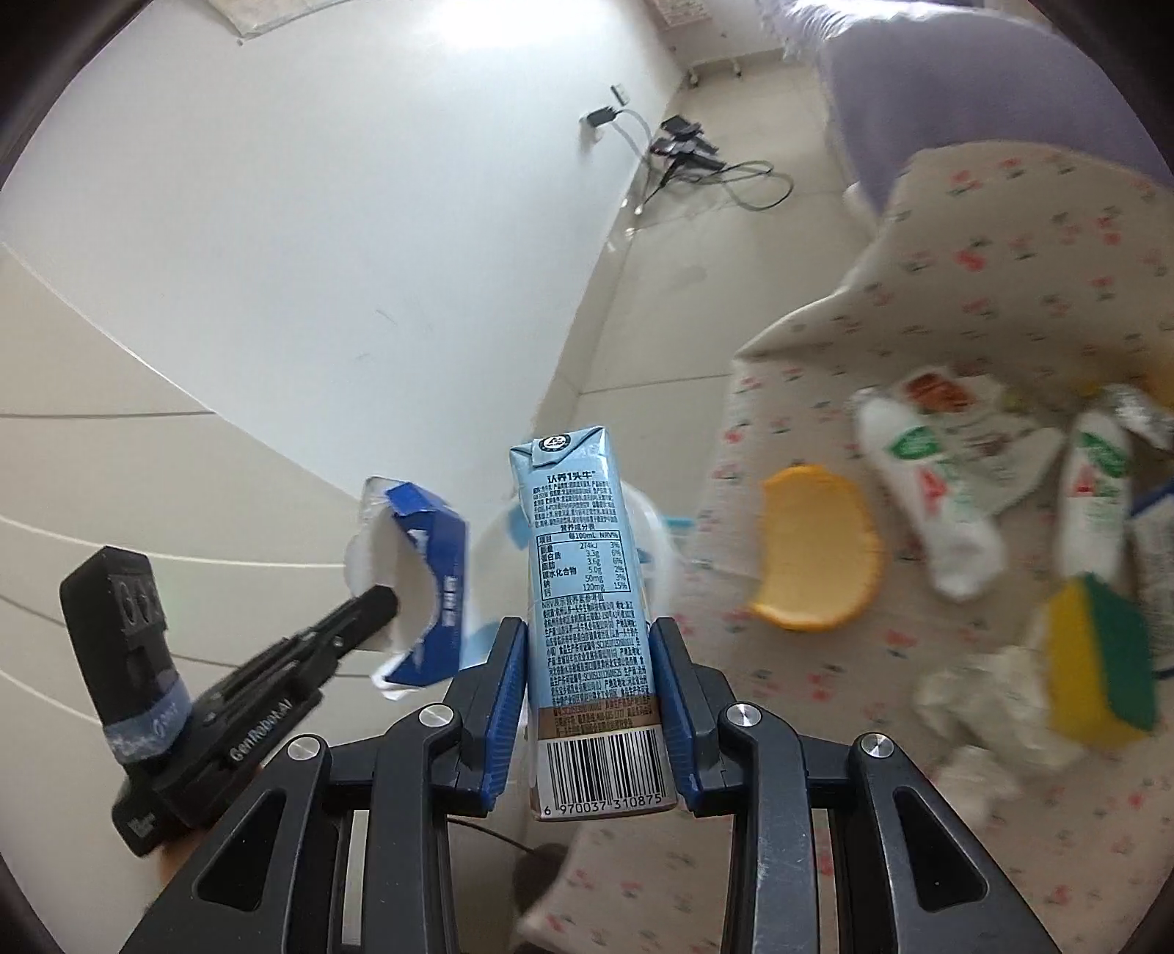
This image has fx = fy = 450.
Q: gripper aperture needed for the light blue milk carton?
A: 29 millimetres
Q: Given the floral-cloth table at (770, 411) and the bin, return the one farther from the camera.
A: The bin
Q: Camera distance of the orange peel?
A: 196 millimetres
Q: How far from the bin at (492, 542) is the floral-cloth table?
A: 239 millimetres
